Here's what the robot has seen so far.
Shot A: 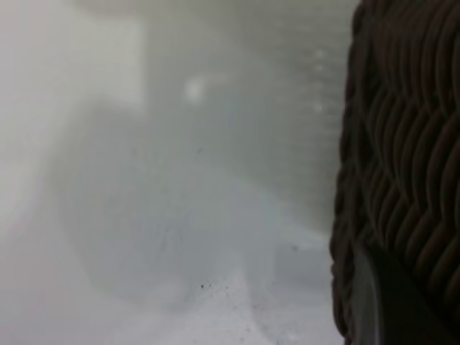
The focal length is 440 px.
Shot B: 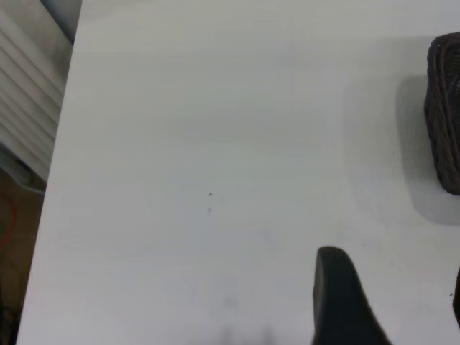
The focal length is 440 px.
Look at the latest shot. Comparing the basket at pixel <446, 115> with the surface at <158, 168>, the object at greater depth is the surface at <158, 168>.
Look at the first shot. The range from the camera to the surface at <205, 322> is 216 millimetres.
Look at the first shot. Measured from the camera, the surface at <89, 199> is 188 millimetres away.
